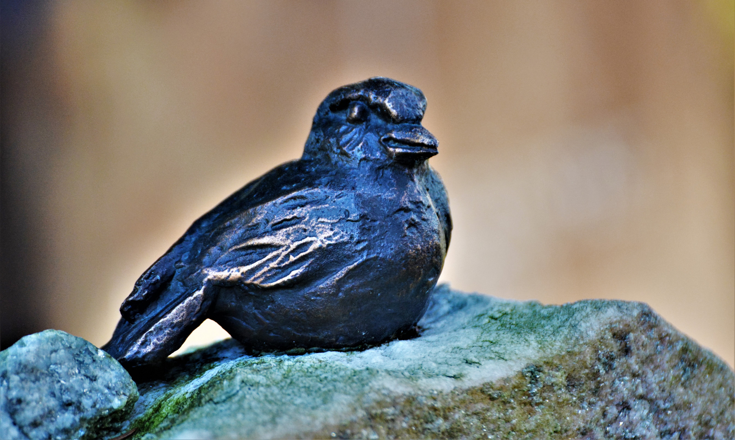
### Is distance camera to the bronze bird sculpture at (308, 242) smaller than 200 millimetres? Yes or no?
No.

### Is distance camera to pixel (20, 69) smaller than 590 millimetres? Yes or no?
Yes.

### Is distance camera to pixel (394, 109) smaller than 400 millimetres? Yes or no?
Yes.

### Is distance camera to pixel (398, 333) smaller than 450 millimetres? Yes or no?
Yes.

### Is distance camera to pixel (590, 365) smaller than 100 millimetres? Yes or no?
No.

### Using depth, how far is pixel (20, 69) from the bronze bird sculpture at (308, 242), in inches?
Approx. 6.1 inches.

